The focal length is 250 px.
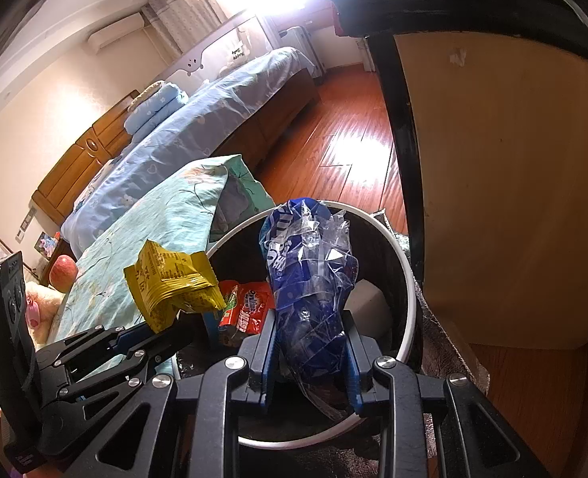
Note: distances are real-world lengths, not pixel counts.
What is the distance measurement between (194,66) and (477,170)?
8.407ft

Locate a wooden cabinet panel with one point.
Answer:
[511, 179]

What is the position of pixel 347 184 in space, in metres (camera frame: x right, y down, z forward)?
(0.215, -0.220, 0.963)

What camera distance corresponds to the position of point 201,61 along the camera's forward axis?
1744mm

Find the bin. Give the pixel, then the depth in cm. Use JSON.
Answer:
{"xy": [408, 295], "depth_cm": 13.1}

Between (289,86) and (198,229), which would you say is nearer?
(198,229)

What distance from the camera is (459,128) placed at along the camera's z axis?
12.5 cm

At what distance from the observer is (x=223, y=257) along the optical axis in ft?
0.792

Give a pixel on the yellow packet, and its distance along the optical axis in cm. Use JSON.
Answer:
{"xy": [168, 287], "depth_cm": 13.8}

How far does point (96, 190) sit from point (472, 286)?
1085 mm

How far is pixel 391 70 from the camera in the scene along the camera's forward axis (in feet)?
0.431

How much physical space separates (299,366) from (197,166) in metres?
0.400

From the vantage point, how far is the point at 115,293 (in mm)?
250

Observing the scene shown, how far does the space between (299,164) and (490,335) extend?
1.088 metres

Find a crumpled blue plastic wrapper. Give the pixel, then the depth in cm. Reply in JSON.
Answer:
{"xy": [312, 283], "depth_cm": 10.2}

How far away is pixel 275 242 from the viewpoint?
5.11 inches

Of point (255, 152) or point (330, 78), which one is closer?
point (255, 152)

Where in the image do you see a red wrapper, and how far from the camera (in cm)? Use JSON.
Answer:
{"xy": [246, 311], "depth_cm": 21.2}

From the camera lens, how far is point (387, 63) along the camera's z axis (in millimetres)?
128

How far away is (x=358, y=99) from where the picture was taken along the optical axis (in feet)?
4.856

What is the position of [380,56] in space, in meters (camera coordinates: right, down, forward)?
(0.057, -0.126, 0.127)

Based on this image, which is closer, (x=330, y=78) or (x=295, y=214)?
(x=295, y=214)
